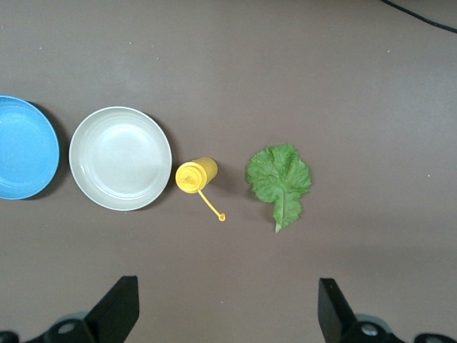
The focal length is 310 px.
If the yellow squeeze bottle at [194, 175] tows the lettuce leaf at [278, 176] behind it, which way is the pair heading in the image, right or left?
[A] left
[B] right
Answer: A
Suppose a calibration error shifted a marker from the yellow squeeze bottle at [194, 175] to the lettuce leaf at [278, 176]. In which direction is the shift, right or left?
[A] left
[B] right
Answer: B
